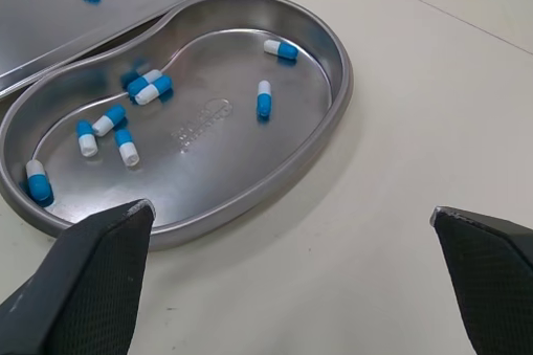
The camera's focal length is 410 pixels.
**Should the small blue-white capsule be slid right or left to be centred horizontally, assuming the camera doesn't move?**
Right.

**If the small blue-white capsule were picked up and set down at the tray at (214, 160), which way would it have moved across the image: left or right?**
Right.

